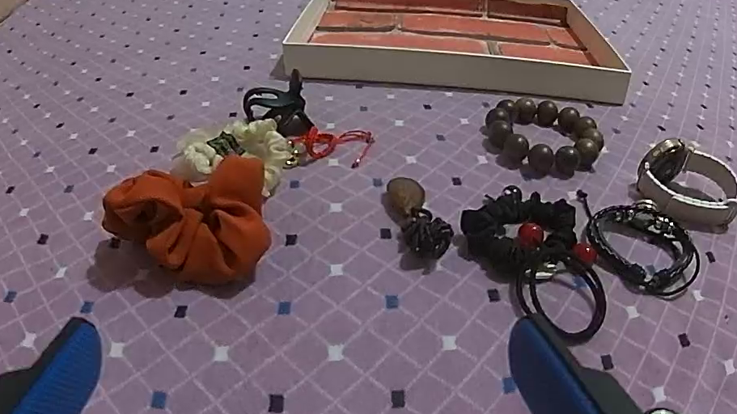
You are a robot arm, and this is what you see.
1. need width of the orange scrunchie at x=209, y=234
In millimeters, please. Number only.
55
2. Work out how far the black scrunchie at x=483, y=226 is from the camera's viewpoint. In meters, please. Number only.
0.263
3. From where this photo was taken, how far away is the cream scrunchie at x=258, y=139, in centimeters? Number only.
33.3
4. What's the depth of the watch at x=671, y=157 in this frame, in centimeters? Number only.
27.6
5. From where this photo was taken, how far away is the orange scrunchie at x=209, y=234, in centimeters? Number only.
24.4
